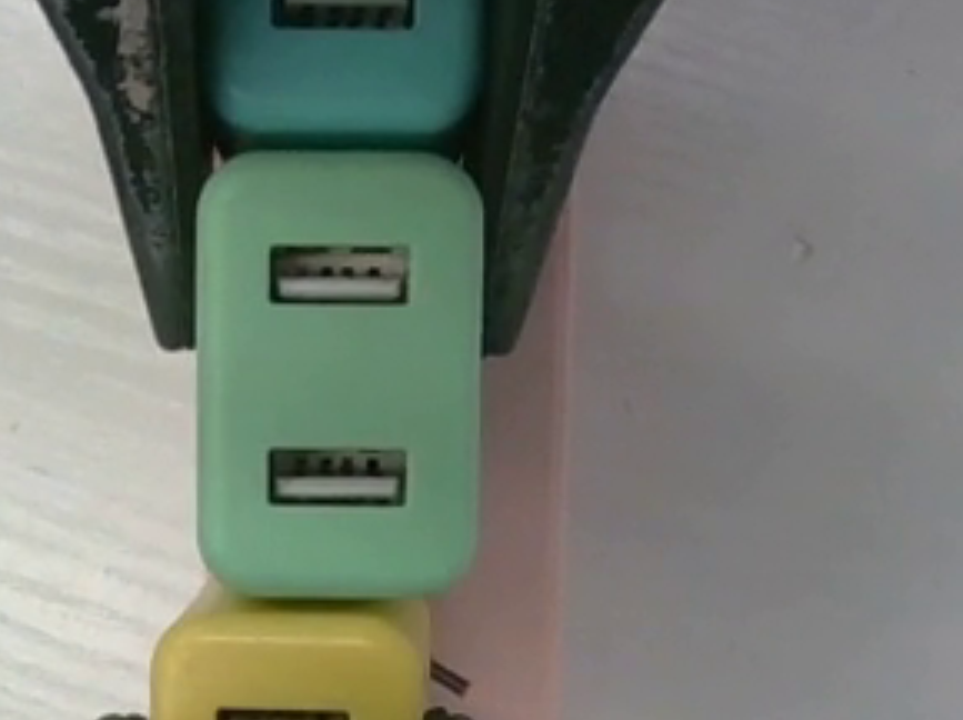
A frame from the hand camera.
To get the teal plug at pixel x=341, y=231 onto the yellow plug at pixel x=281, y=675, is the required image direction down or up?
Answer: down
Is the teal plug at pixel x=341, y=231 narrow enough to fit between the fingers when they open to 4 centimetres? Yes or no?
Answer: yes
